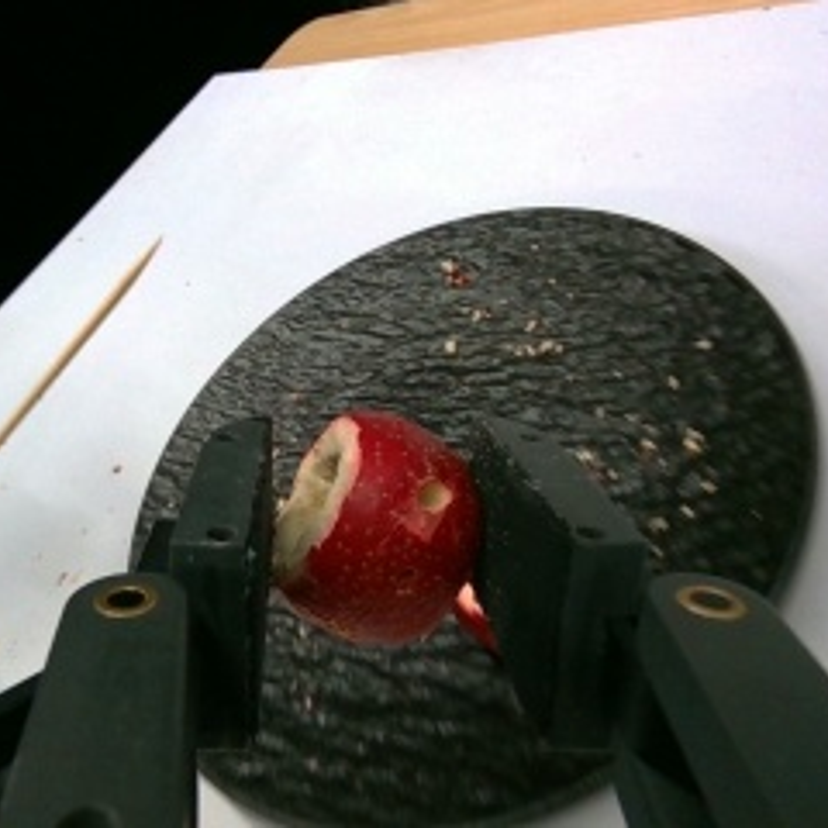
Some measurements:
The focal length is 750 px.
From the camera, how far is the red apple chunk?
8.8 cm

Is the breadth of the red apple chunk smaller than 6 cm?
Yes

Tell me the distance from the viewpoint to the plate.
21.9 cm

